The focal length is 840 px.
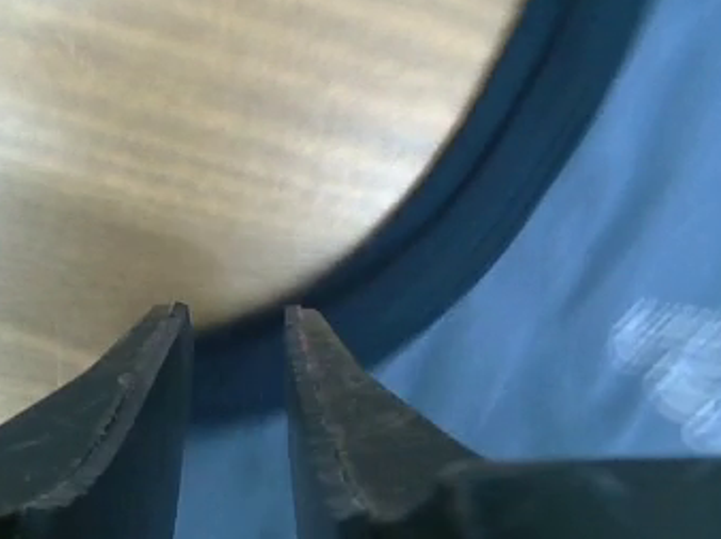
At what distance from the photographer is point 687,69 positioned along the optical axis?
205 mm

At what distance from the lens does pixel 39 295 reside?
0.17m

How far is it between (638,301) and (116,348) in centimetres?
14.2

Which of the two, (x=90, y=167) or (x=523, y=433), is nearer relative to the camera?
(x=90, y=167)

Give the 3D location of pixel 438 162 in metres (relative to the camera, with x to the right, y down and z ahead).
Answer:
(0.017, -0.025, 0.193)

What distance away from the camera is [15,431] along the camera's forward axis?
0.282 ft

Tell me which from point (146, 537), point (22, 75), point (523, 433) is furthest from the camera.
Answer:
point (523, 433)

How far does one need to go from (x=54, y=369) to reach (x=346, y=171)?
78 millimetres

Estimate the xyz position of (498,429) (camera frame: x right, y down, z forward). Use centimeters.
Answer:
(3.3, 3.9, 21.0)

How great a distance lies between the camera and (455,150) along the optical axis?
0.635 feet

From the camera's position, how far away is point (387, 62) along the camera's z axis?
0.607 ft

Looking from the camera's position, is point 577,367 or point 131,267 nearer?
point 131,267

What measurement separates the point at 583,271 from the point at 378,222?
0.05 meters

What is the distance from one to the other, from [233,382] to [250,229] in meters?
0.03

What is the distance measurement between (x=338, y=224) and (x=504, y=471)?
15.5 cm

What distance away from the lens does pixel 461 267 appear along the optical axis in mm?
199

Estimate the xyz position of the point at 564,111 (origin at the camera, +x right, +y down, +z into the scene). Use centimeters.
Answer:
(4.7, -3.7, 19.8)

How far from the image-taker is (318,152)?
0.18 meters

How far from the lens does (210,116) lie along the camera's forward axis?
176mm

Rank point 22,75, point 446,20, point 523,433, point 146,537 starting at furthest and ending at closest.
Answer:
point 523,433 → point 446,20 → point 22,75 → point 146,537

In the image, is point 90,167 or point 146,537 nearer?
point 146,537

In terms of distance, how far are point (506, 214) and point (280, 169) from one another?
55 millimetres

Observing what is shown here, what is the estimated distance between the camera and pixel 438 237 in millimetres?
196
